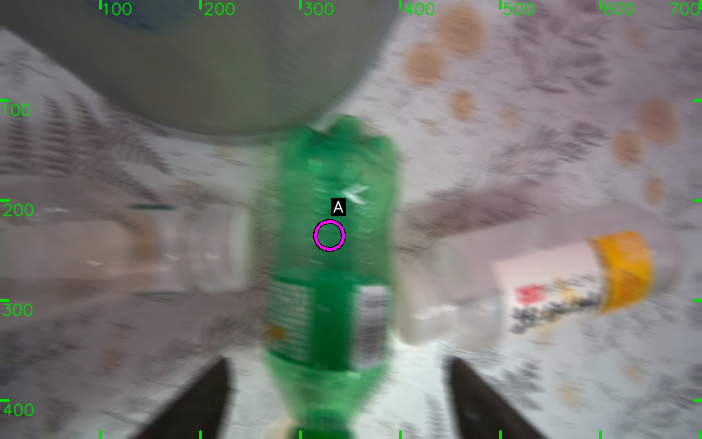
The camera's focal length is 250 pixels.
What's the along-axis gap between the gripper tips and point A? Around 3.0 cm forward.
